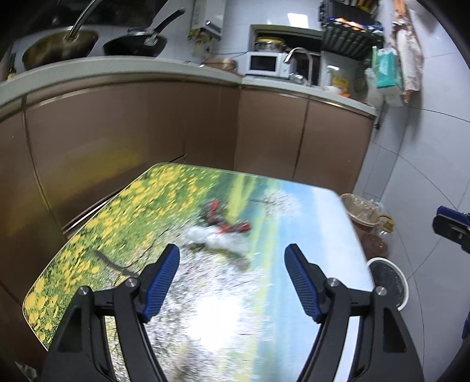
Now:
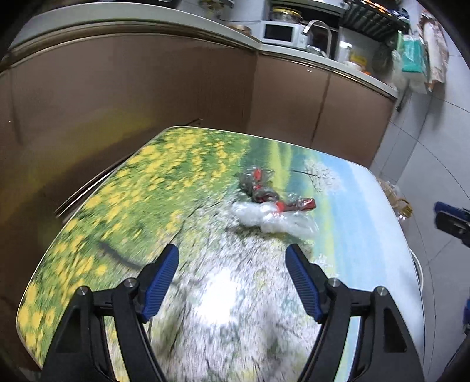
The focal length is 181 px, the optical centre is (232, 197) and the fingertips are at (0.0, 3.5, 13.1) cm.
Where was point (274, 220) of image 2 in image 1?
[215, 239]
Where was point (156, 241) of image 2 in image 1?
[134, 252]
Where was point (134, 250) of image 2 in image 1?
[119, 257]
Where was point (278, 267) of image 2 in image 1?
[217, 274]
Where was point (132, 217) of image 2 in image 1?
[119, 235]
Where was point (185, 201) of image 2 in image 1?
[158, 225]
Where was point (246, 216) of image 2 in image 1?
[195, 236]
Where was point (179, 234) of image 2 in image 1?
[151, 248]
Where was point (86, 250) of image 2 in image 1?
[86, 256]
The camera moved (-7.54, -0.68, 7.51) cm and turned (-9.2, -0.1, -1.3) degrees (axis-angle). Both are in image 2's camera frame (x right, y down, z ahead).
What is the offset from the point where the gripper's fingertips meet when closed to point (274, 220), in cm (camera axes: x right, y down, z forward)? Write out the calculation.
In image 1: (215, 239)
Lens distortion: small
Without the rotation = (215, 239) rotated by (9.2, 0.1, 1.3) degrees = (215, 209)
Shift in x = 215 − 274 = -59 px
Pixels from centre = 215 − 232 = -17 px
Depth = (focal length × move right − pixels from centre × move ahead) / shift = (181 × (-7.54) − (-17) × 7.51) / (-59) = (-1364.74 − (-127.67)) / (-59) = -1237.07 / (-59) = 21.0 cm
Right of the camera = (x − centre x) × depth / focal length = (274 − 232) × 21.0 / 181 = 4.9 cm
Down from the camera = (y − centre y) × depth / focal length = (220 − 197) × 21.0 / 181 = 2.7 cm
From the fingertips = (right, down, depth) − fingertips = (4.9, 2.7, 21.0) − (0.0, 3.5, 13.1) = (4.9, -0.8, 7.9) cm
Would the fingertips close on that exact spot? no
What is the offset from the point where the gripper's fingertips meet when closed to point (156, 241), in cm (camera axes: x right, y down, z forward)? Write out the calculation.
In image 1: (134, 252)
Lens distortion: too large to triangulate
Depth ≈ 19.8 cm
Right of the camera ≈ -9.2 cm
Down from the camera ≈ 5.3 cm
From the fingertips = (right, down, depth) − fingertips = (-9.2, 5.3, 19.8) − (0.0, 3.5, 13.1) = (-9.2, 1.8, 6.7) cm
Would the fingertips close on that exact spot? no
